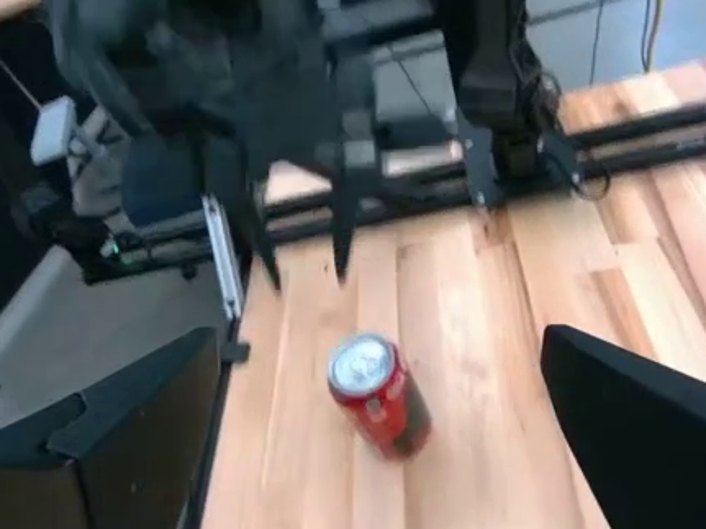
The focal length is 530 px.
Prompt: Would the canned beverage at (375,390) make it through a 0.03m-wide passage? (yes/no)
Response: no

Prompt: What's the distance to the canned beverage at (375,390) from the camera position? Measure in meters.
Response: Measured from the camera, the canned beverage at (375,390) is 0.397m away.

